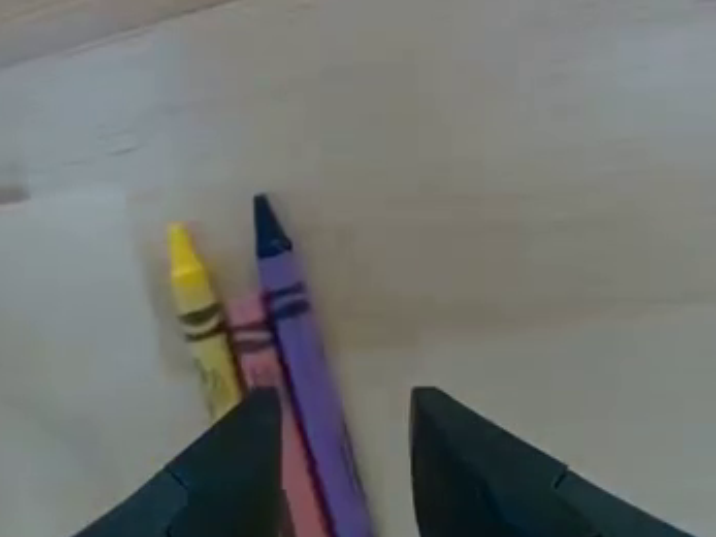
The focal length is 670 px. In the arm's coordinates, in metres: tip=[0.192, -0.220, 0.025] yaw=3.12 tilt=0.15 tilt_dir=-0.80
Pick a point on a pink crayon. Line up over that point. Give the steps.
Pink crayon: pixel (252, 337)
Going straight down, the gripper lands at: (357, 347)
Gap right in the image ≈ -0.023 m
Gap up in the image ≈ 0.003 m
Image right, in the arm's axes = (cos(yaw), sin(yaw)) = (cos(3.12), sin(3.12)) = (-1.000, 0.022)
Image up, in the arm's axes = (-sin(yaw), cos(yaw)) = (-0.022, -1.000)
Move = gap right * image right + gap up * image up = -0.023 * (-1.000, 0.022) + 0.003 * (-0.022, -1.000) = (0.023, -0.004) m
New position = tip + move = (0.192, -0.220) + (0.023, -0.004) = (0.215, -0.224) m
Distance to move = sqrt(0.023^2 + (-0.004)^2) = 0.023 m
Lined up before moving (within 0.02 m)? 0.023 >= 0.02, so no
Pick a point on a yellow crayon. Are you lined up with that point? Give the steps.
Yellow crayon: pixel (192, 288)
Going straight down, the gripper lands at: (357, 347)
Gap right in the image ≈ -0.036 m
Gap up in the image ≈ 0.013 m
Image right, in the arm's axes = (cos(yaw), sin(yaw)) = (cos(3.12), sin(3.12)) = (-1.000, 0.022)
Image up, in the arm's axes = (-sin(yaw), cos(yaw)) = (-0.022, -1.000)
Move = gap right * image right + gap up * image up = -0.036 * (-1.000, 0.022) + 0.013 * (-0.022, -1.000) = (0.036, -0.014) m
New position = tip + move = (0.192, -0.220) + (0.036, -0.014) = (0.228, -0.234) m
Distance to move = sqrt(0.036^2 + (-0.014)^2) = 0.039 m
Lined up (within 0.02 m)? 0.039 >= 0.02, so no
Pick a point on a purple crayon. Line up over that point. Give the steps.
Purple crayon: pixel (316, 395)
Going straight down, the gripper lands at: (357, 347)
Gap right in the image ≈ -0.009 m
Gap up in the image ≈ -0.010 m
Image right, in the arm's axes = (cos(yaw), sin(yaw)) = (cos(3.12), sin(3.12)) = (-1.000, 0.022)
Image up, in the arm's axes = (-sin(yaw), cos(yaw)) = (-0.022, -1.000)
Move = gap right * image right + gap up * image up = -0.009 * (-1.000, 0.022) + (-0.010) * (-0.022, -1.000) = (0.009, 0.010) m
New position = tip + move = (0.192, -0.220) + (0.009, 0.010) = (0.201, -0.210) m
Distance to move = sqrt(0.009^2 + 0.010^2) = 0.013 m
Lined up before moving (within 0.02 m)? 0.013 < 0.02, so yes
